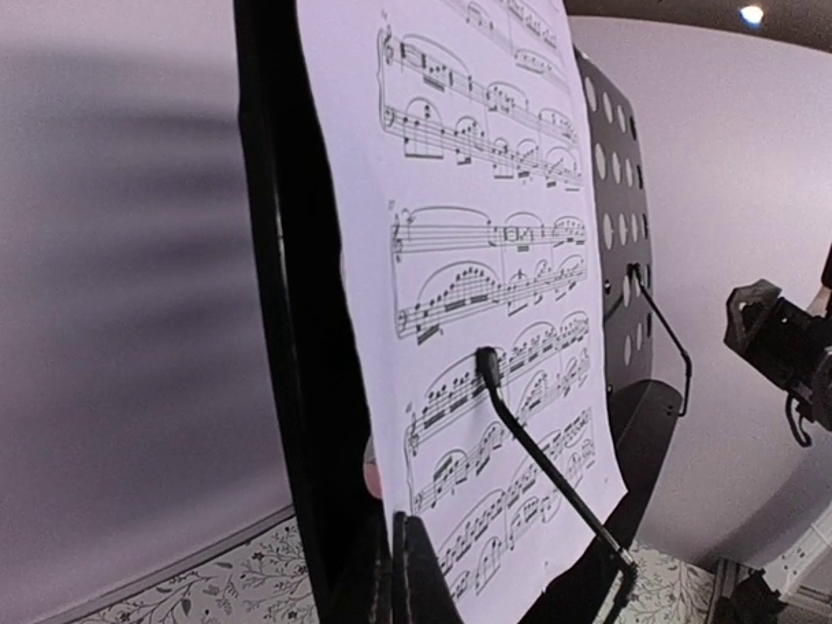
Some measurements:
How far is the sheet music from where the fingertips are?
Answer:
That's about 0.116m.
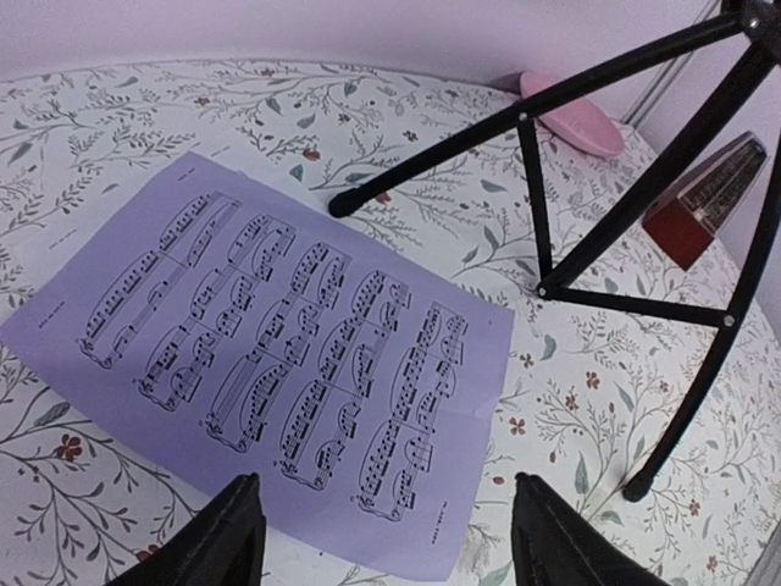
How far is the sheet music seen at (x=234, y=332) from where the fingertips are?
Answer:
That's about 0.175m.
